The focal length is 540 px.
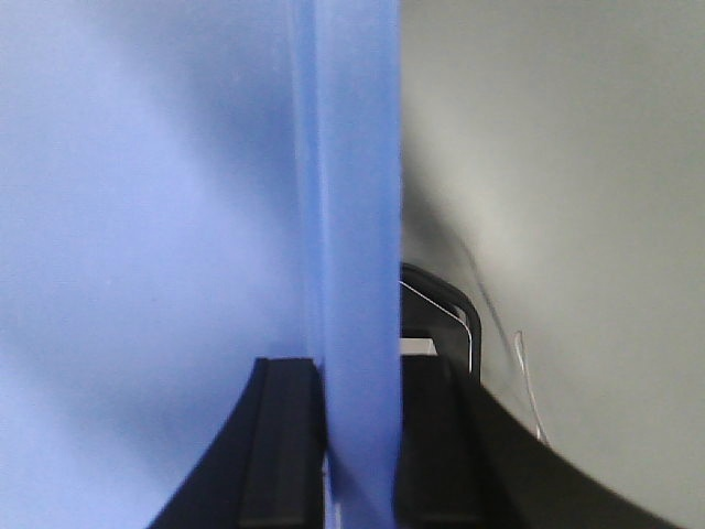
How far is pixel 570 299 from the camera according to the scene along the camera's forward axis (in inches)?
39.78

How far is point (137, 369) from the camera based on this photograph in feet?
0.500

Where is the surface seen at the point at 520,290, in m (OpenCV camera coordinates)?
(0.318, 0.082, 1.017)

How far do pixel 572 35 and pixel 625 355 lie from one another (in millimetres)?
598

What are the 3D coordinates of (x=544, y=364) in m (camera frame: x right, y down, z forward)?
(0.380, 0.230, 1.068)

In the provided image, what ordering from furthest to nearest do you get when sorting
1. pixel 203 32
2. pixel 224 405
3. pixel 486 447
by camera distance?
1. pixel 224 405
2. pixel 203 32
3. pixel 486 447

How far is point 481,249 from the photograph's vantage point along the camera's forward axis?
998 mm

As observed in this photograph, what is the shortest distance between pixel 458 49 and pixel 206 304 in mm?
868

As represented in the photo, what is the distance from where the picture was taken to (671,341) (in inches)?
41.79

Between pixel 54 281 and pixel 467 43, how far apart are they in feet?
2.905

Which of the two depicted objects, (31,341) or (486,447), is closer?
(486,447)

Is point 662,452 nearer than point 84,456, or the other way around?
point 84,456

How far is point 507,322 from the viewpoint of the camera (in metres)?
1.042

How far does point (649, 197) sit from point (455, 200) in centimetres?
34.2

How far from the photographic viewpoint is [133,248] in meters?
0.145

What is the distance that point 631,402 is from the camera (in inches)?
42.89

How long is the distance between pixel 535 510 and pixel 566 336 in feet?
3.442

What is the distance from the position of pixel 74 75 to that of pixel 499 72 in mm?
877

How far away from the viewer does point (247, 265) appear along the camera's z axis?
14.6cm

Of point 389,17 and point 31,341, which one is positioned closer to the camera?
point 389,17

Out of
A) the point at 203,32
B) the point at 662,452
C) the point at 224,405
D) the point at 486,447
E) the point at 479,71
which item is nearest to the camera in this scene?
the point at 486,447

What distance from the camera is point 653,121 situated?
93.3 centimetres

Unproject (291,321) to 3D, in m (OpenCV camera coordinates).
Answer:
(-0.017, 0.022, 0.158)
